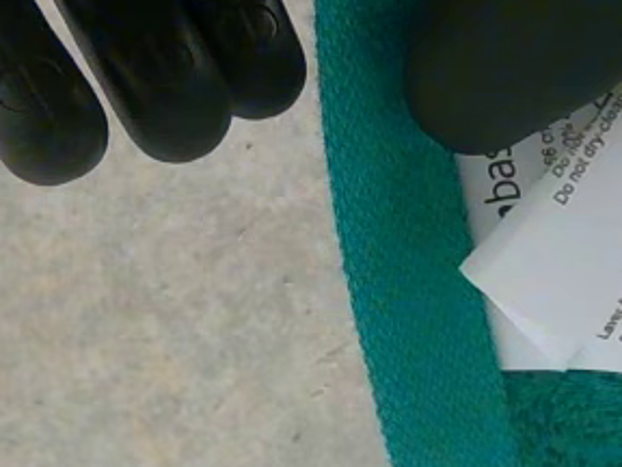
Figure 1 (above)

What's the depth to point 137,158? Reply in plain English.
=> From the viewpoint of this photo, point 137,158 is 65.5 cm away.
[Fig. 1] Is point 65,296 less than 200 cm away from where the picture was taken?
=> yes
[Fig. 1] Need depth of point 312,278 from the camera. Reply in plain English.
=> The picture puts point 312,278 at a depth of 67.2 cm.
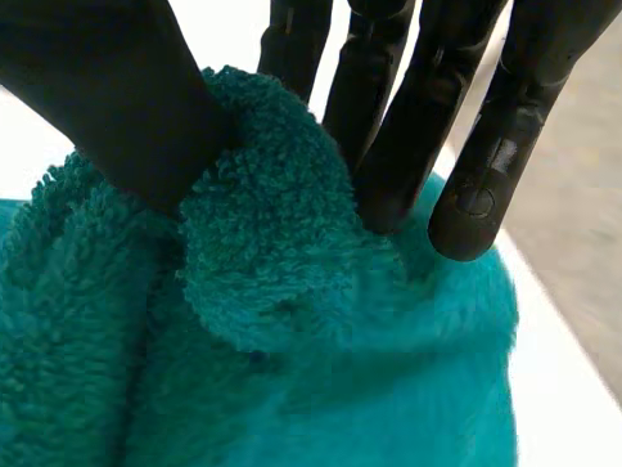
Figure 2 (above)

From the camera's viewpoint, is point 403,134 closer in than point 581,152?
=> yes
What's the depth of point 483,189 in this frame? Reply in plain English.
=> Looking through the camera, point 483,189 is about 11.5 cm away.
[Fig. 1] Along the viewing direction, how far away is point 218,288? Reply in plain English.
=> The picture puts point 218,288 at a depth of 66.3 cm.
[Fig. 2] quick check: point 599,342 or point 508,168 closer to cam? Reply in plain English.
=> Of point 599,342 and point 508,168, the shallower in depth is point 508,168.
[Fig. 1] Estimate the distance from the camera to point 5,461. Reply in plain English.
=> Seen from the camera, point 5,461 lies at a depth of 64.4 cm.
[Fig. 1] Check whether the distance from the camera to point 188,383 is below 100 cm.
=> yes
